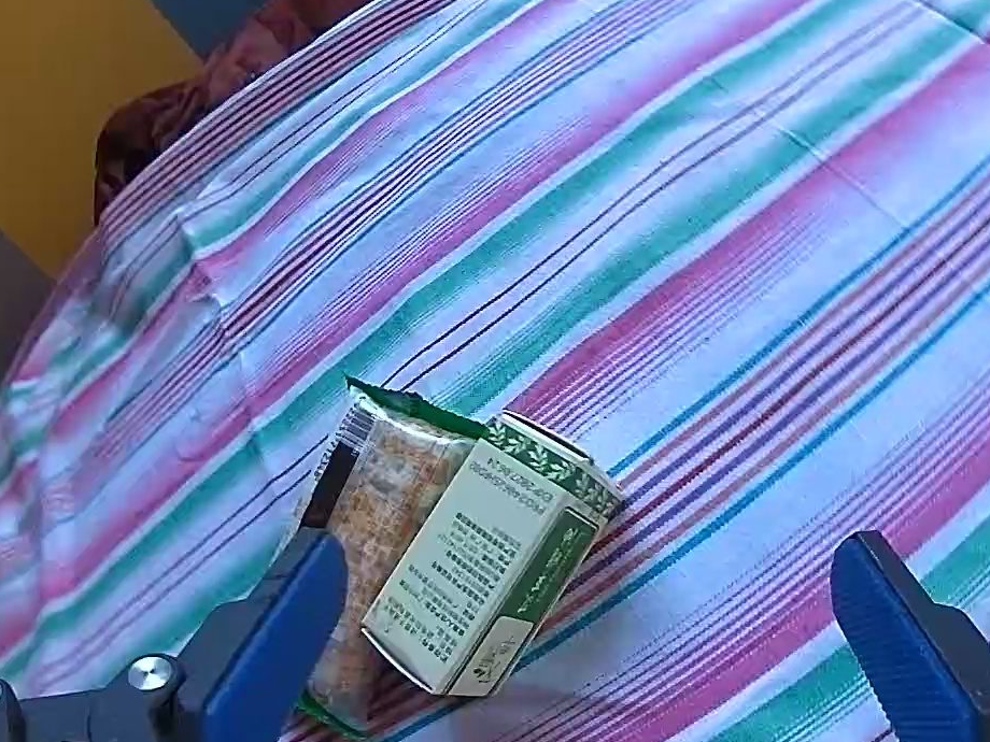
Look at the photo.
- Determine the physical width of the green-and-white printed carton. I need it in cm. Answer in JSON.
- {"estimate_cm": 4.0}
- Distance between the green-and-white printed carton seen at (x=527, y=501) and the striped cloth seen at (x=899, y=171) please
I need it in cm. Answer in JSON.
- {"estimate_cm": 15.5}
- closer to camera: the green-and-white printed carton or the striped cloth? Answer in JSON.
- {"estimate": "green-and-white printed carton"}
